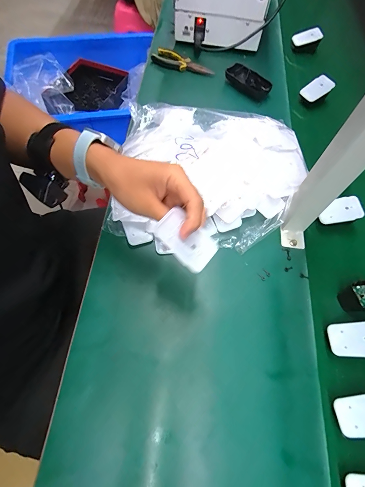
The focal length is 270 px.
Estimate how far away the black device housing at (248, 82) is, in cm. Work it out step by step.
Opposite edges: (225, 69), (268, 94)
True size across the line of sight ≈ 11.5 cm
Size in pixels = √((268 - 225)² + (94 - 69)²) = 50 px
Depth = focal length × true size / size in pixels = 270 × 11.5 / 50 = 62.1 cm
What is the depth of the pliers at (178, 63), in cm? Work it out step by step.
Opposite edges: (151, 55), (214, 73)
True size across the line of sight ≈ 15.9 cm
Size in pixels = √((214 - 151)² + (73 - 55)²) = 66 px
Depth = focal length × true size / size in pixels = 270 × 15.9 / 66 = 65.0 cm
